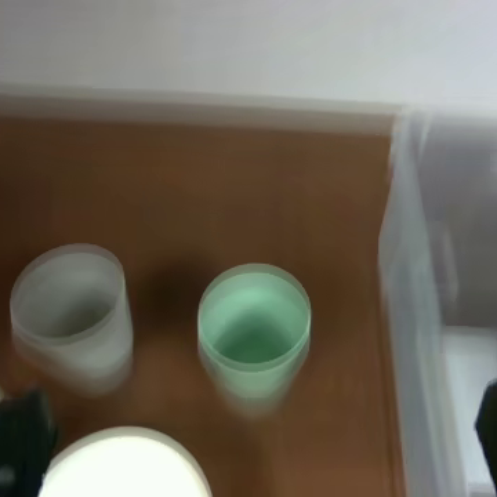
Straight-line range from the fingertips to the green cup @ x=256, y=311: 0.272 meters.
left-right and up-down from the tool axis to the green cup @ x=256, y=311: Left 0.011 meters, down 0.134 meters.
